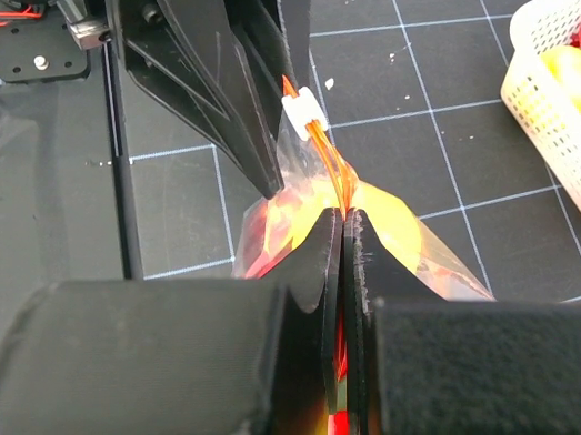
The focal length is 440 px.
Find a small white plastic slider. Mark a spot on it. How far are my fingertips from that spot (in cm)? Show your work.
Where the fingertips would meet: pixel (343, 220), depth ≈ 14.9 cm
Small white plastic slider: pixel (303, 110), depth ≈ 13.9 cm
Ahead = object depth - fingertip depth = 13.9 - 14.9 = -1.0 cm
Right of the fingertips ≈ -1.2 cm
Down from the fingertips ≈ -3.6 cm
Distance = √(ahead² + right² + down²) = √((-1.0)² + (-1.2)² + (-3.6)²) = 3.9 cm
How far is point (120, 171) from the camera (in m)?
0.370
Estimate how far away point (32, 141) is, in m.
0.361
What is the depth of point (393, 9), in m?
0.479
